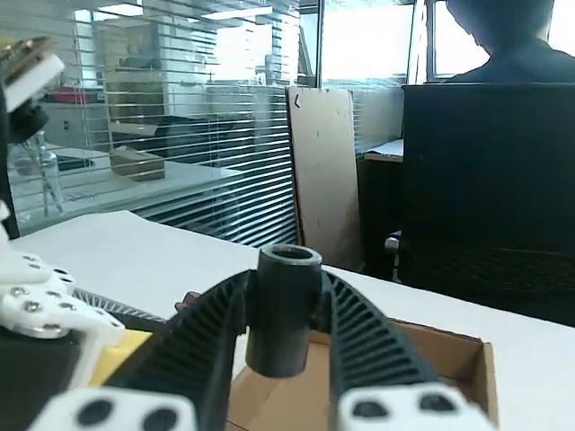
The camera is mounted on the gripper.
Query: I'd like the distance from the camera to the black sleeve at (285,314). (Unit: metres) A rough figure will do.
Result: approximately 0.12 m
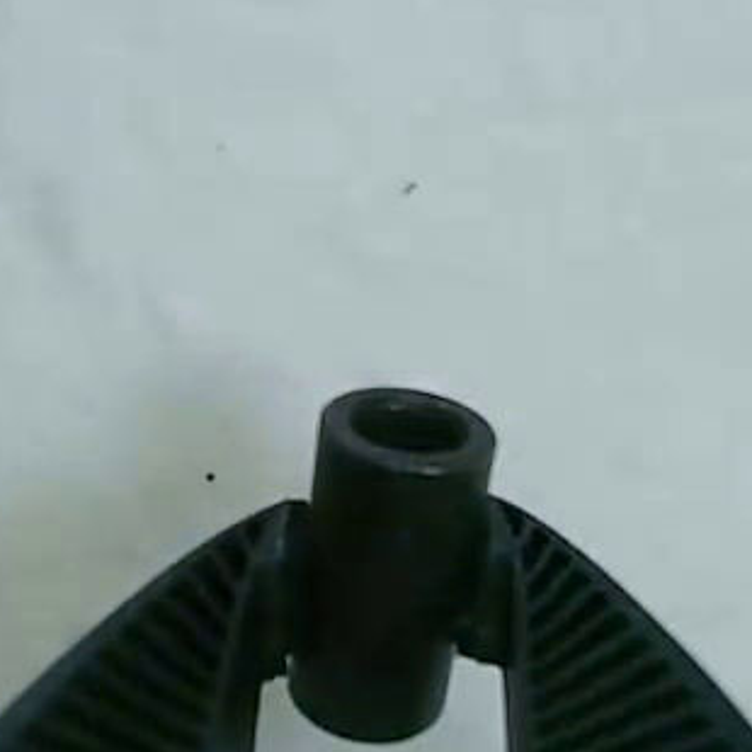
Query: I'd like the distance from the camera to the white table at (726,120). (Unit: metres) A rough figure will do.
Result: approximately 0.16 m
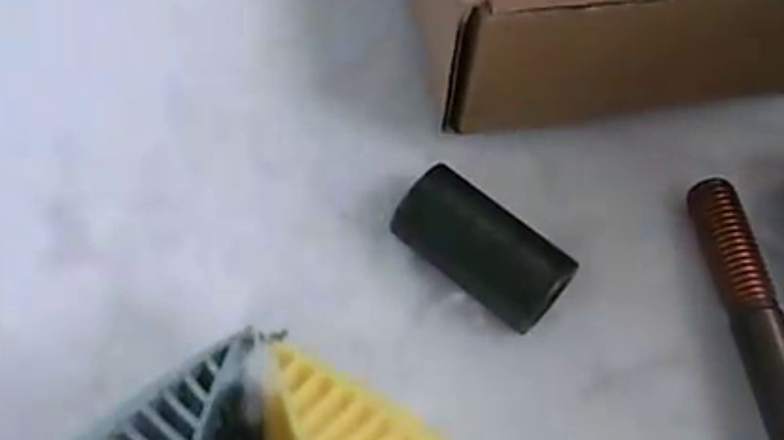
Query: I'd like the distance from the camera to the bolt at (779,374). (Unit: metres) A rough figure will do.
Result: approximately 0.16 m
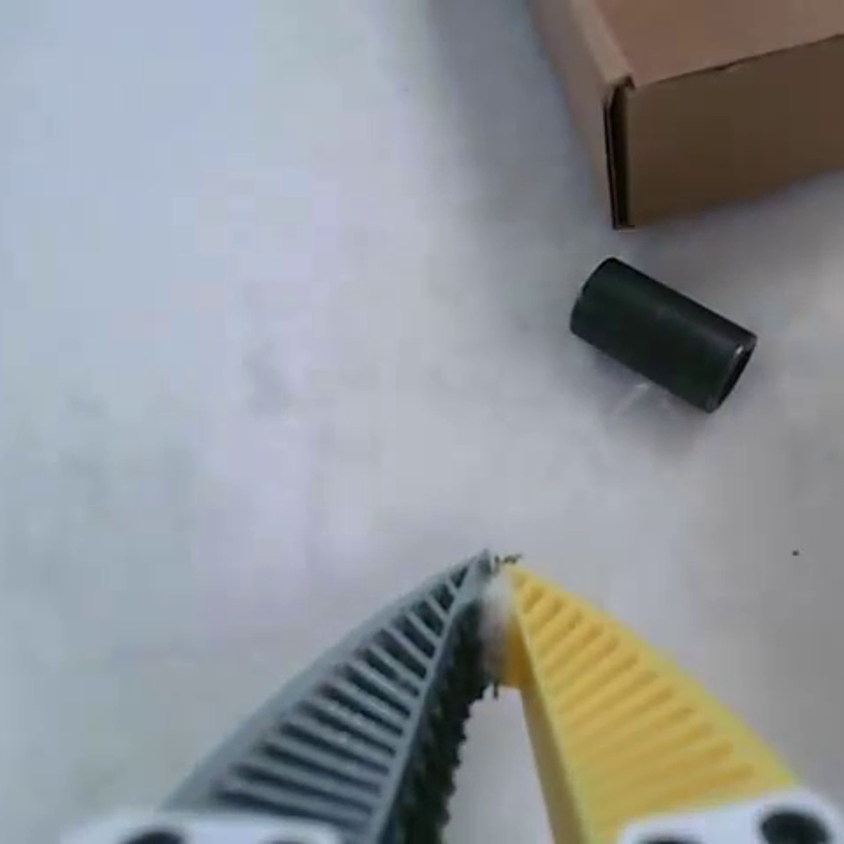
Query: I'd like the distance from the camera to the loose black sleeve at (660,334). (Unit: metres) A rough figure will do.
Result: approximately 0.16 m
